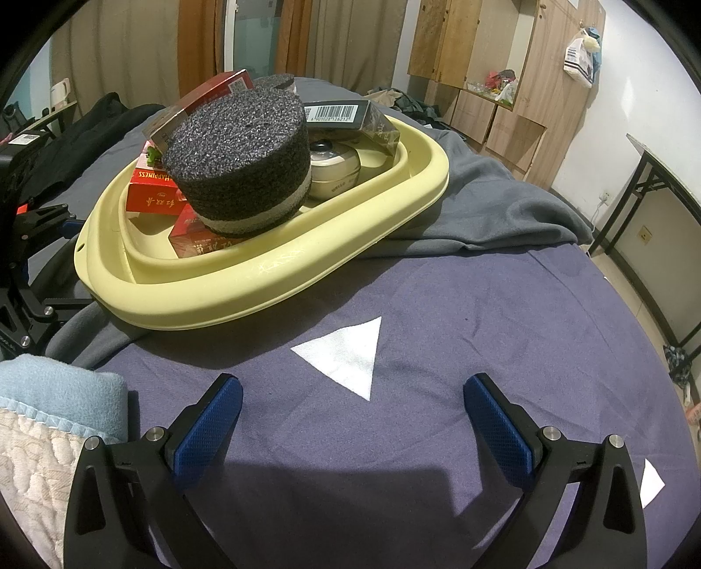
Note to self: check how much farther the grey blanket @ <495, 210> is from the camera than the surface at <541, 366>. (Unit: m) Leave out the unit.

0.073

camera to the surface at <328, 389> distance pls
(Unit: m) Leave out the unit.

0.097

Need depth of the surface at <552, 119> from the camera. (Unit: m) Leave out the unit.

0.940

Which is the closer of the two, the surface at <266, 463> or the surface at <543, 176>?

surface at <266, 463>

